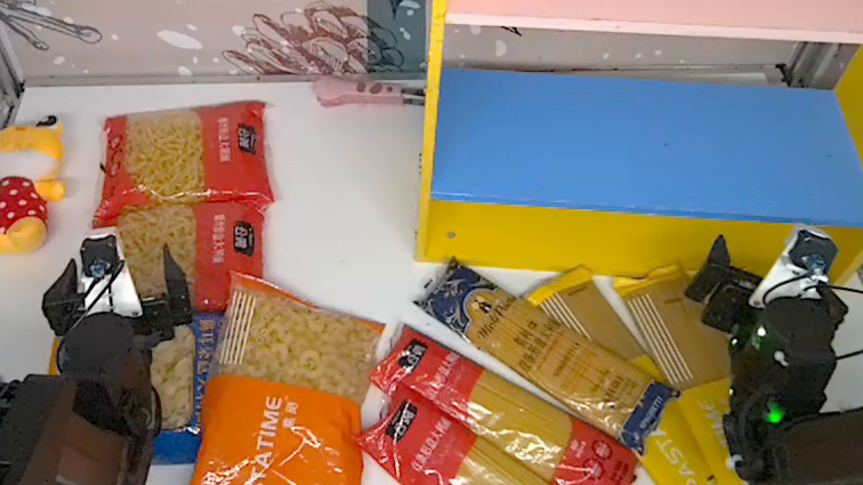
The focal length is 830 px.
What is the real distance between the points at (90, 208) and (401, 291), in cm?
41.5
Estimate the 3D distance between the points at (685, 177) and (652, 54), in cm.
39.0
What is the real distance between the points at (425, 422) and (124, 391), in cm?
31.4
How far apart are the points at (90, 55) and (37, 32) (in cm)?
8.1
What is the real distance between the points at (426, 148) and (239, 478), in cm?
37.4
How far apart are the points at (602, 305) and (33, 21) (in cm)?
86.9
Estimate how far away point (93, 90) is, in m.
1.249
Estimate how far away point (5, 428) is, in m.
0.499
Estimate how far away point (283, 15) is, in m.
1.201
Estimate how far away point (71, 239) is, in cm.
105.4
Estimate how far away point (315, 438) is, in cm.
83.1
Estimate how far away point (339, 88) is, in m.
1.194
